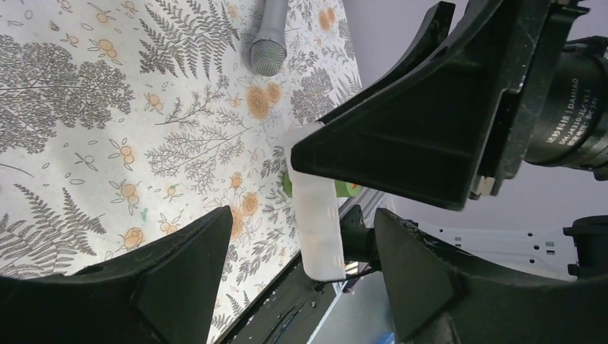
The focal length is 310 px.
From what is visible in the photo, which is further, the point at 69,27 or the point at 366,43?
the point at 366,43

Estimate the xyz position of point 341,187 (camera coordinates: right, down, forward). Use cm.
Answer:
(4.8, 1.6, 41.5)

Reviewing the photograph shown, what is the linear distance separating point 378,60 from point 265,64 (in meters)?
0.406

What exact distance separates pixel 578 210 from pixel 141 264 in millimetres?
836

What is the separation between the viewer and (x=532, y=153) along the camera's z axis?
151mm

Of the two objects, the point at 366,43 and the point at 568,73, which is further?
the point at 366,43

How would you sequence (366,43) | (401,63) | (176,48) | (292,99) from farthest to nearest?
1. (366,43)
2. (292,99)
3. (176,48)
4. (401,63)

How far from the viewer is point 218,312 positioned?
0.356 meters

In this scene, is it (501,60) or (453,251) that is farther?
(501,60)

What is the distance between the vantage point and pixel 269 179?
0.444 m

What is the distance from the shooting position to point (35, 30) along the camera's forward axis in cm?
23.5

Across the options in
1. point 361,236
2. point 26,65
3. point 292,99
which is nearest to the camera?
point 26,65

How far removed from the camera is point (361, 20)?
0.706m

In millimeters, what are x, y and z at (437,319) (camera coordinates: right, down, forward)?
(34, 37, 78)

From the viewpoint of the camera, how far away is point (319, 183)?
159 mm

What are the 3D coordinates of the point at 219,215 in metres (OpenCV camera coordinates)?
(-0.037, 0.017, 0.132)

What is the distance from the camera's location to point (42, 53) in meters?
0.237

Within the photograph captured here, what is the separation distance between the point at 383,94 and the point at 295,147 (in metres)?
0.046

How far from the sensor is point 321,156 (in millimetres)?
144

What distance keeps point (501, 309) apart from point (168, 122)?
13.03 inches

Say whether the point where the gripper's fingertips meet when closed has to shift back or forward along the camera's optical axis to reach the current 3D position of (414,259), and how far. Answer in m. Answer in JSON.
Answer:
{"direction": "back", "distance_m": 0.054}

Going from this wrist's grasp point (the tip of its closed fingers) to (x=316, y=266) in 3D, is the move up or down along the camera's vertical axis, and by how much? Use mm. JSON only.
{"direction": "down", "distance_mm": 31}

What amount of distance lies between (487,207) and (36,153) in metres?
0.817

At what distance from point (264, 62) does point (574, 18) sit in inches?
13.42

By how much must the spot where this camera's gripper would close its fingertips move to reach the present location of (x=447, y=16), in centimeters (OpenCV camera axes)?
(8.3, -10.9, 2.5)

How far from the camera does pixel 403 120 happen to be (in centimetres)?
13.7

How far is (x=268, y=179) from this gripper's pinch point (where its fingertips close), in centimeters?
29.7
